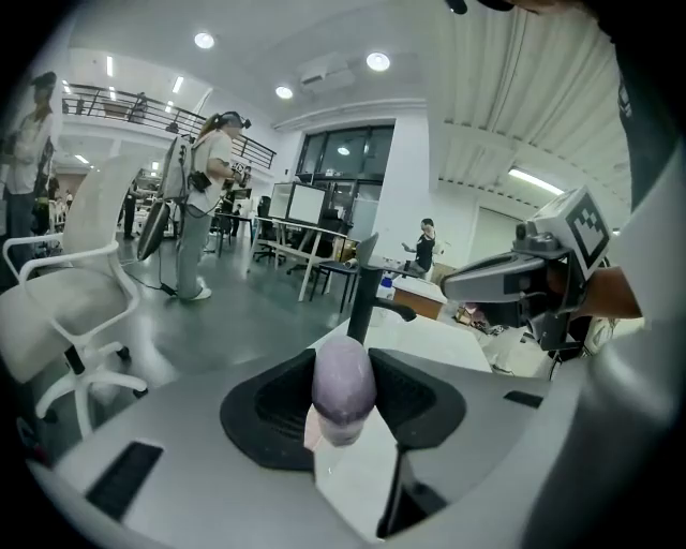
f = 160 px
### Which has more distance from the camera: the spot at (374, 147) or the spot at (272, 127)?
spot at (272, 127)

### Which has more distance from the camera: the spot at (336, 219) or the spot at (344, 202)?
spot at (344, 202)

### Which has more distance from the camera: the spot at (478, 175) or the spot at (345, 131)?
spot at (345, 131)

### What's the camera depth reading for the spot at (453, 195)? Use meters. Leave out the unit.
3.08

